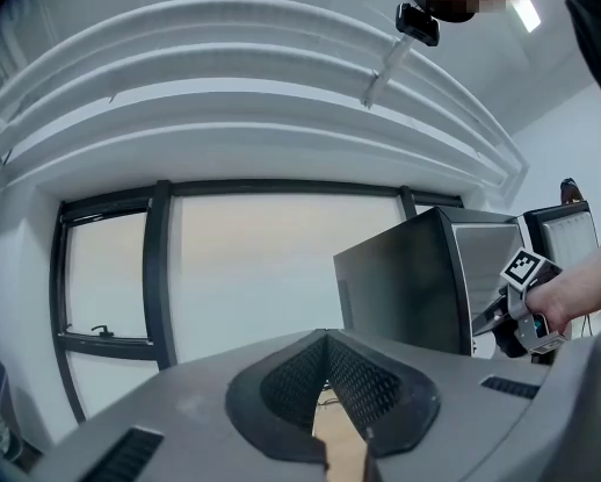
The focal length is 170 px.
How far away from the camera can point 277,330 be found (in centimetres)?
84.8

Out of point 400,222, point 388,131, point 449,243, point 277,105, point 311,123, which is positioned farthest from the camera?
point 400,222

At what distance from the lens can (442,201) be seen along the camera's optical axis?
4.480 ft

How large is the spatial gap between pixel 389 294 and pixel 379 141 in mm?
1090

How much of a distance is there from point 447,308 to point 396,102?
3.447 feet

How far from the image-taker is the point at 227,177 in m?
0.959

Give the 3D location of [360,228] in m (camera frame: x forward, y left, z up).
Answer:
(1.112, -0.393, 0.086)

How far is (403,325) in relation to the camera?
8.86 inches

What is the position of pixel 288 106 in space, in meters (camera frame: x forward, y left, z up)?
(0.774, 0.078, 0.685)

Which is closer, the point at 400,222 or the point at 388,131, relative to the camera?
the point at 388,131

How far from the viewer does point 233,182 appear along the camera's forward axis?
990 millimetres

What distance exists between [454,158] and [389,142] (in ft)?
2.632

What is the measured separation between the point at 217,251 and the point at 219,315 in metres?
0.329

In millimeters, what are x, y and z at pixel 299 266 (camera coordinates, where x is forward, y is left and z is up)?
(964, 4, -141)

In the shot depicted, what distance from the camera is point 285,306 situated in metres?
0.891

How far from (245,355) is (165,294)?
0.969m

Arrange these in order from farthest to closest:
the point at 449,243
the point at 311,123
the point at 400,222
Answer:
1. the point at 400,222
2. the point at 311,123
3. the point at 449,243

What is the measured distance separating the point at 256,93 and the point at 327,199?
28.44 inches

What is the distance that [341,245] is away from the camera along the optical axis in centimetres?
105.1

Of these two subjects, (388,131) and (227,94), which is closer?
(227,94)

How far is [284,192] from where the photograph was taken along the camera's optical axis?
1067 millimetres

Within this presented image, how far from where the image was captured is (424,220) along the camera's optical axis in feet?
0.611

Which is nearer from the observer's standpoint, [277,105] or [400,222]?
[277,105]
